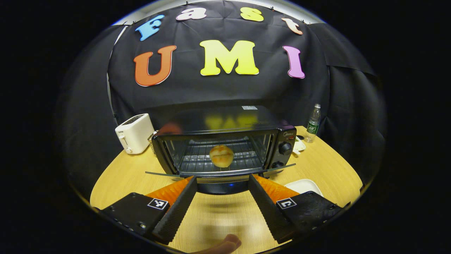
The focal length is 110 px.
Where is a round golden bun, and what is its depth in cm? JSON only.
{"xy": [221, 156], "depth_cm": 28.3}
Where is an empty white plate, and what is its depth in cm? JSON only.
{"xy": [303, 184], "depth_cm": 23.9}
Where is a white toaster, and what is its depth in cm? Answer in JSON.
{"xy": [135, 133], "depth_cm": 36.7}
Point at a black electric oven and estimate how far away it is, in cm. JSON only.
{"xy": [225, 120], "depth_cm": 26.5}
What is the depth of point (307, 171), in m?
0.286
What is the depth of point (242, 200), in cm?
23.2
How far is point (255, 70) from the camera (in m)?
0.524
